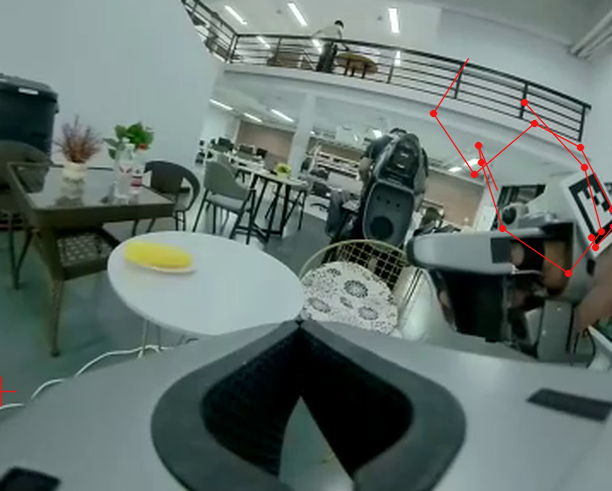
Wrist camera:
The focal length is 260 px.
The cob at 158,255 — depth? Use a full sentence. The range from the camera to the cob at 158,255 is 55 centimetres.
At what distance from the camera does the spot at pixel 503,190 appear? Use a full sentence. The z-distance from the camera to the spot at pixel 503,190 is 514 centimetres.
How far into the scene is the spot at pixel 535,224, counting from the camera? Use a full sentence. The depth of the spot at pixel 535,224 is 19 centimetres.
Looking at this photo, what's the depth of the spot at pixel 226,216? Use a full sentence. Along the camera's viewing axis, the spot at pixel 226,216 is 321 centimetres out.
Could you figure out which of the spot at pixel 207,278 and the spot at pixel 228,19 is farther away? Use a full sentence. Between the spot at pixel 207,278 and the spot at pixel 228,19, the more distant from the lens is the spot at pixel 228,19.
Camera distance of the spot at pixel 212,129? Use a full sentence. From the viewpoint of this photo, the spot at pixel 212,129 is 516 centimetres away.
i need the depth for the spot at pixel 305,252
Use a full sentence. Looking through the camera, the spot at pixel 305,252 is about 313 centimetres away.
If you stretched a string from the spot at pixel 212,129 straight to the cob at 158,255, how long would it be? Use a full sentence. Measured in 3D, the distance from the spot at pixel 212,129 to the cob at 158,255 is 556 centimetres.
